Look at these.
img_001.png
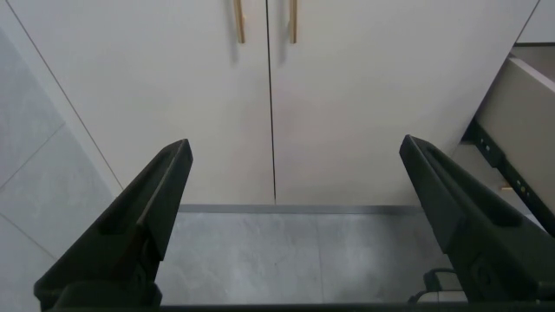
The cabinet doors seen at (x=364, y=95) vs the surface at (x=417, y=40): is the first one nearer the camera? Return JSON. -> {"answer": false}
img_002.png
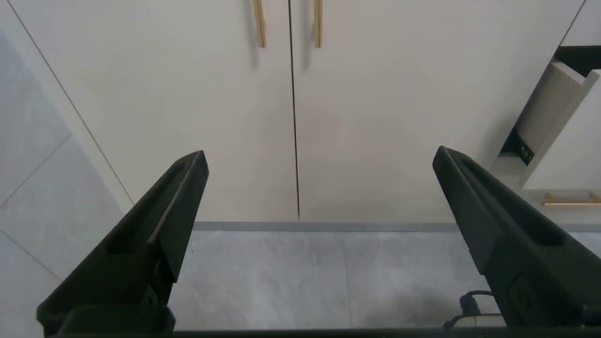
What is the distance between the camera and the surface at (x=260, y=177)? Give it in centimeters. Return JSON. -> {"answer_cm": 63.3}
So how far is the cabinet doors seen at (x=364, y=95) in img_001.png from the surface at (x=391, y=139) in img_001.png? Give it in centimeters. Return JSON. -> {"answer_cm": 12.8}
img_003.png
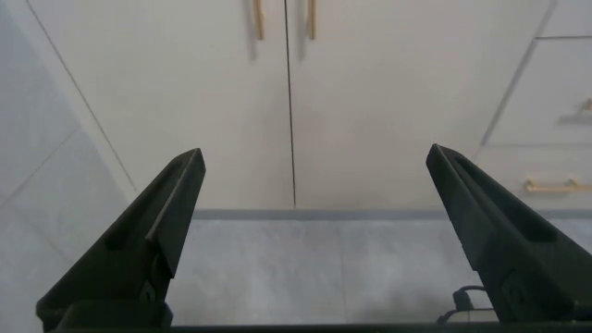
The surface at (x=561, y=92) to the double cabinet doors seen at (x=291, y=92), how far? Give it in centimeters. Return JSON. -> {"answer_cm": 48.3}
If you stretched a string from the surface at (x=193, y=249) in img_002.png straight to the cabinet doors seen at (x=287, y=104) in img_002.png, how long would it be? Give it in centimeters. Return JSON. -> {"answer_cm": 50.6}
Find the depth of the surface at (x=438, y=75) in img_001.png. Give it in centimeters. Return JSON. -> {"answer_cm": 47.6}
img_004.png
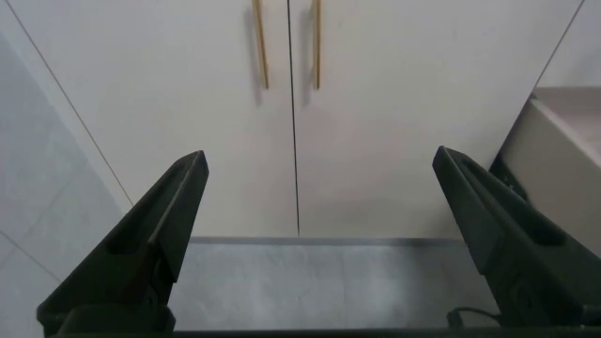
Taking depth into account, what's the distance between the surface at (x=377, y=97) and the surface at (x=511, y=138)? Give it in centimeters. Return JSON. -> {"answer_cm": 29.9}
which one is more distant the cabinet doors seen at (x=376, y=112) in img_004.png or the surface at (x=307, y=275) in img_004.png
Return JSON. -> {"answer": "surface at (x=307, y=275) in img_004.png"}
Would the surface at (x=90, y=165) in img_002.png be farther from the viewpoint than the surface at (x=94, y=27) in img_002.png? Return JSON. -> {"answer": true}
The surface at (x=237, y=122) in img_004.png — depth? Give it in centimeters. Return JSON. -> {"answer_cm": 54.0}
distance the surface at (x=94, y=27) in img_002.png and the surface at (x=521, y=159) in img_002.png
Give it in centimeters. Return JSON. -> {"answer_cm": 76.8}
